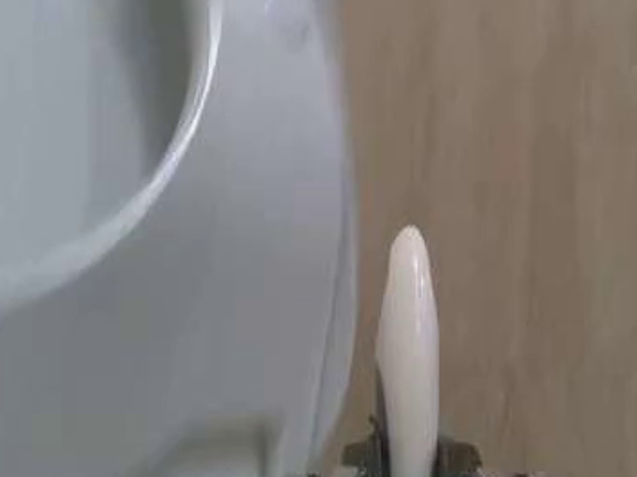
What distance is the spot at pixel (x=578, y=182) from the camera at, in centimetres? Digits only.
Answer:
45.3
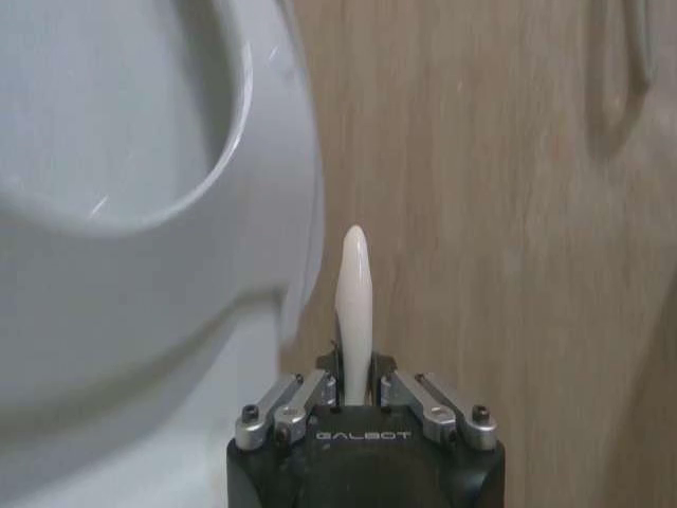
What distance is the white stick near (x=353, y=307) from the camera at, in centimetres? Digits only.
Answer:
17.6
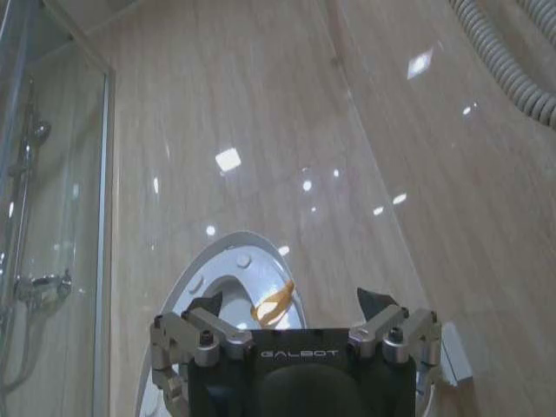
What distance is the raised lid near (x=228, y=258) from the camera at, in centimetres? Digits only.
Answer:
66.2
